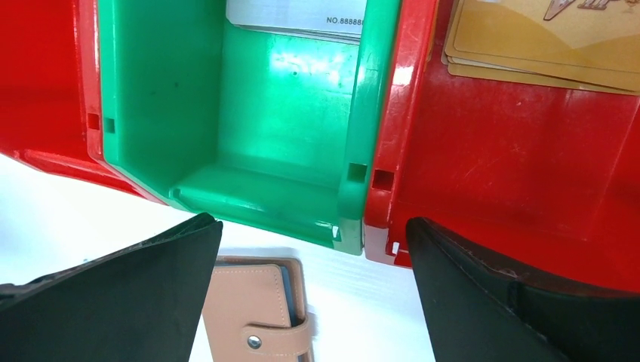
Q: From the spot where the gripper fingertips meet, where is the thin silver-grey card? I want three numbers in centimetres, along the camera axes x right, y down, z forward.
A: (-0.5, -10.4, 1.9)
